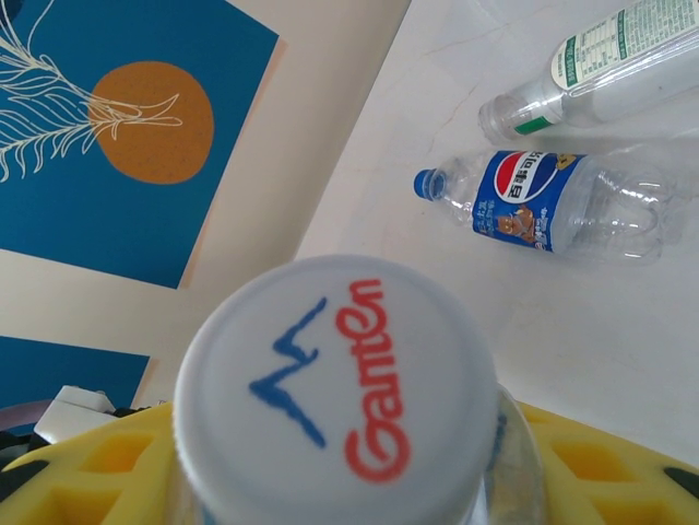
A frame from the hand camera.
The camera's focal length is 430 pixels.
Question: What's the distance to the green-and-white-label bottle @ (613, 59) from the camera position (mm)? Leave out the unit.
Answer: 275

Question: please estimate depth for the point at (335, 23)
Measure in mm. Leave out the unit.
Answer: 648

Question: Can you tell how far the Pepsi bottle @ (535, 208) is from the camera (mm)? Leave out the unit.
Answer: 309

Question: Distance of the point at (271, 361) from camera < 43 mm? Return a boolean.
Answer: false

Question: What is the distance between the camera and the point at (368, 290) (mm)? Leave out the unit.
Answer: 78

